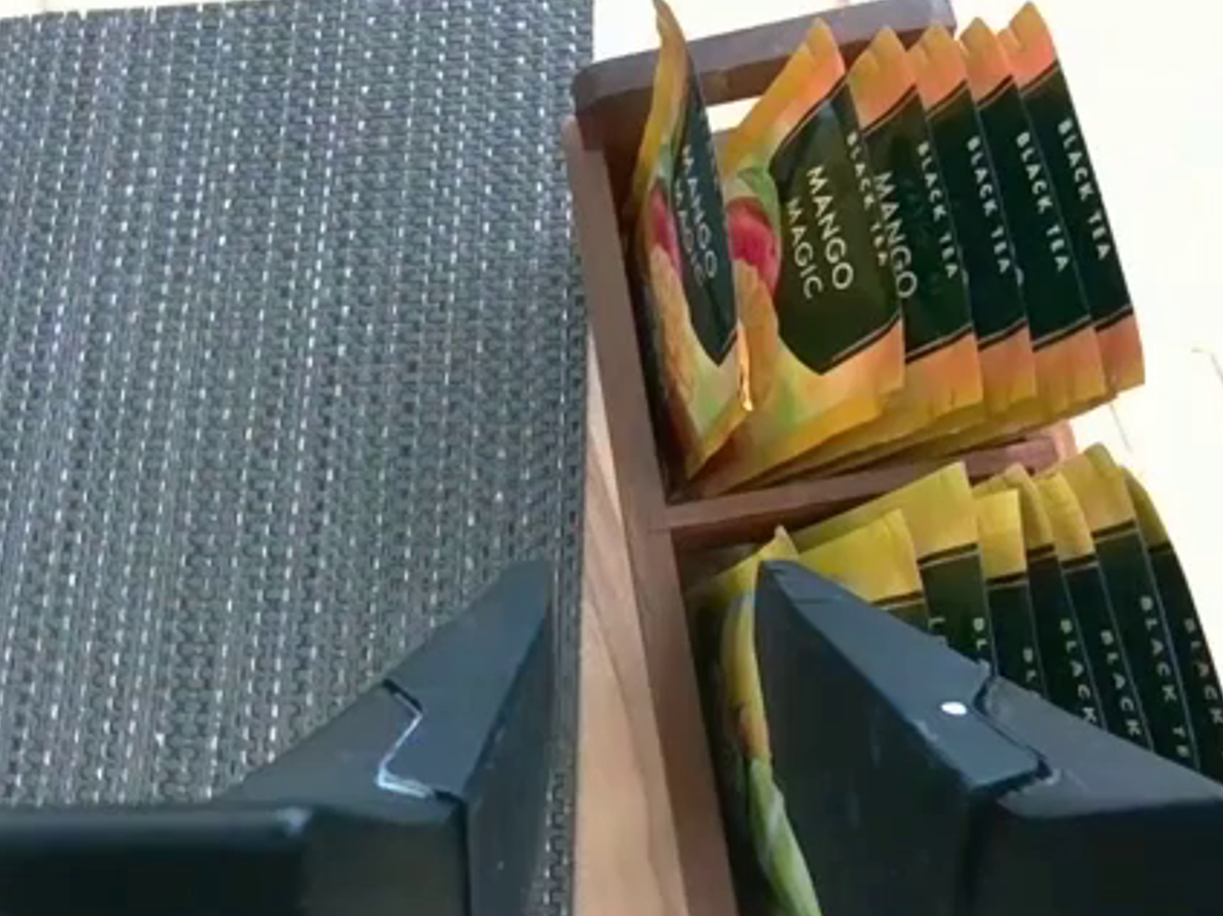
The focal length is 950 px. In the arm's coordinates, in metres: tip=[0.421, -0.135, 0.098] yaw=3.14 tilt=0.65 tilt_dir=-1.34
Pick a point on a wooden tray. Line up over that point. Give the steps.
Wooden tray: at (646, 556)
Where the gripper would land: (701, 650)
Gap right in the picture: about -0.009 m
Gap up in the picture: about 0.016 m
Picture right, in the arm's axes = (cos(yaw), sin(yaw)) = (cos(3.14), sin(3.14)) = (-1.000, 0.002)
Picture up, in the arm's axes = (-sin(yaw), cos(yaw)) = (-0.002, -1.000)
Move = gap right * picture right + gap up * picture up = -0.009 * (-1.000, 0.002) + 0.016 * (-0.002, -1.000) = (0.009, -0.016) m
New position = tip + move = (0.421, -0.135) + (0.009, -0.016) = (0.430, -0.151) m
Distance to move = sqrt(0.009^2 + (-0.016)^2) = 0.018 m
Lined up before the move (within 0.02 m)? 0.018 < 0.02, so yes
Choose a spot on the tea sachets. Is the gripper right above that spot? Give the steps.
Tea sachets: at (894, 226)
Where the gripper would land: (701, 650)
Gap right in the picture: about 0.035 m
Gap up in the picture: about 0.065 m
Picture right, in the arm's axes = (cos(yaw), sin(yaw)) = (cos(3.14), sin(3.14)) = (-1.000, 0.002)
Picture up, in the arm's axes = (-sin(yaw), cos(yaw)) = (-0.002, -1.000)
Move = gap right * picture right + gap up * picture up = 0.035 * (-1.000, 0.002) + 0.065 * (-0.002, -1.000) = (-0.035, -0.065) m
New position = tip + move = (0.421, -0.135) + (-0.035, -0.065) = (0.386, -0.200) m
Distance to move = sqrt((-0.035)^2 + (-0.065)^2) = 0.074 m
Lined up (within 0.02 m)? 0.074 >= 0.02, so no
